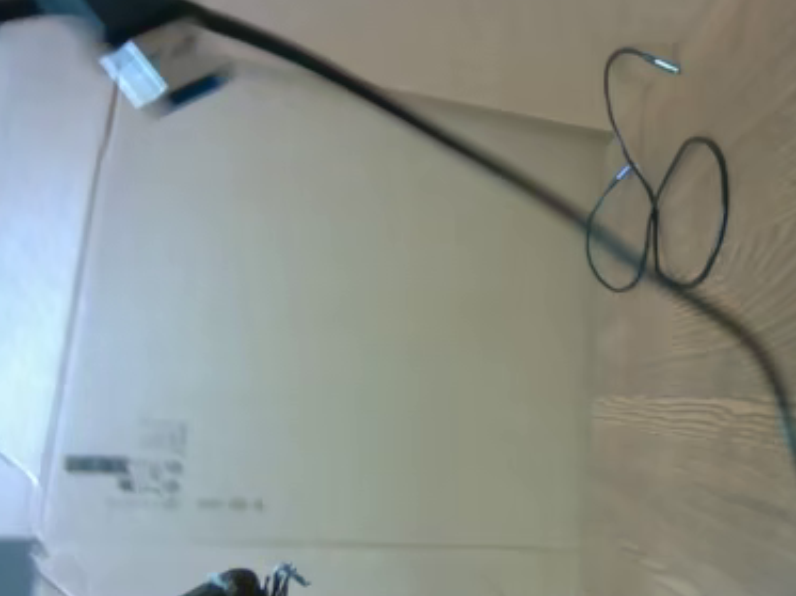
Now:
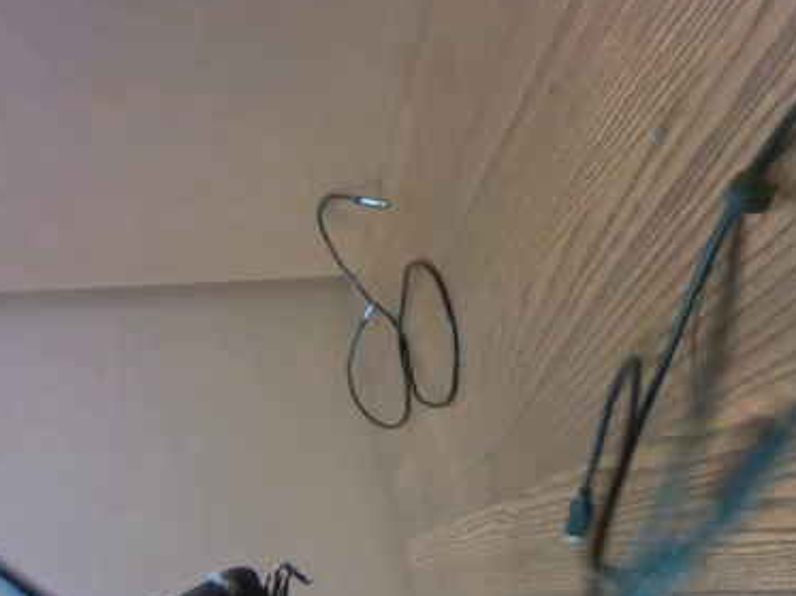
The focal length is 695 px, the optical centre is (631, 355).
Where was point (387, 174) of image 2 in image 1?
[690, 38]
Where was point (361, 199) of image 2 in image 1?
[654, 60]
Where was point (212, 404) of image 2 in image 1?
[461, 221]
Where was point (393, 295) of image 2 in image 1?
[658, 164]
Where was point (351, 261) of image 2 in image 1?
[620, 119]
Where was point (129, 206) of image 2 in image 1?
[449, 17]
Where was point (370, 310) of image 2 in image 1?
[625, 172]
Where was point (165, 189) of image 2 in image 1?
[485, 8]
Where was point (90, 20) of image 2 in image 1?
out of view
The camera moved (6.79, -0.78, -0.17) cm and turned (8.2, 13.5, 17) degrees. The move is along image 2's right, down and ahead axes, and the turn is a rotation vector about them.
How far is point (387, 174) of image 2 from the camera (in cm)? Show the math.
Match in image 1: (690, 38)
Lens distortion: small
Without the rotation = (690, 38) rotated by (-8.2, -13.5, -17) degrees = (450, 166)
Shift in x = 450 - 387 = 63 px
Pixels from centre = 450 - 631 = -181 px
Depth = (focal length * move right - pixels from centre * move ahead) / shift = (695 * 6.79 - (-181) * (-0.17)) / 63 = (4719.05 - 30.77) / 63 = 4688.28 / 63 = 74.4 cm
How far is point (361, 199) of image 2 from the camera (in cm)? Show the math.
Match in image 1: (654, 60)
Lens distortion: small
Without the rotation = (654, 60) rotated by (-8.2, -13.5, -17) degrees = (421, 193)
Shift in x = 421 - 361 = 60 px
Pixels from centre = 421 - 631 = -210 px
Depth = (focal length * move right - pixels from centre * move ahead) / shift = (695 * 6.79 - (-210) * (-0.17)) / 60 = (4719.05 - 35.7) / 60 = 4683.35 / 60 = 78.1 cm
